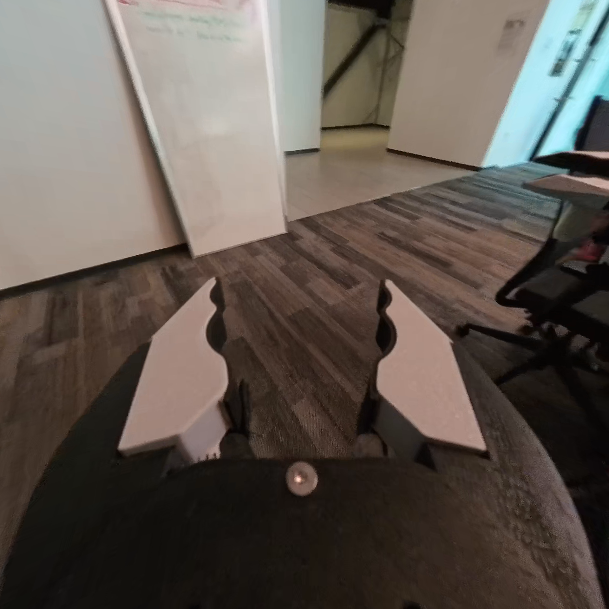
### Measured from the camera, is the point at (x=472, y=1) farther than the point at (x=462, y=234)?
Options: No | Yes
Yes

### I'd like the distance from the camera to the point at (x=265, y=234).
Options: 1.15 meters | 2.30 meters
2.30 meters

### dist the point at (x=290, y=181) to the point at (x=462, y=234)?
Options: 2.39 meters | 4.69 meters | 1.22 meters
2.39 meters

### Estimate depth: the point at (x=64, y=277).
Options: 1.78 meters | 8.28 meters | 17.85 meters | 3.84 meters
1.78 meters

### Judging by depth only, is the point at (x=337, y=207) nearer to the viewer than the point at (x=290, y=181)?
Options: No | Yes
Yes

### Estimate the real-world distance between the point at (x=337, y=207) and the point at (x=265, y=234).
Options: 0.75 meters | 1.06 meters
1.06 meters

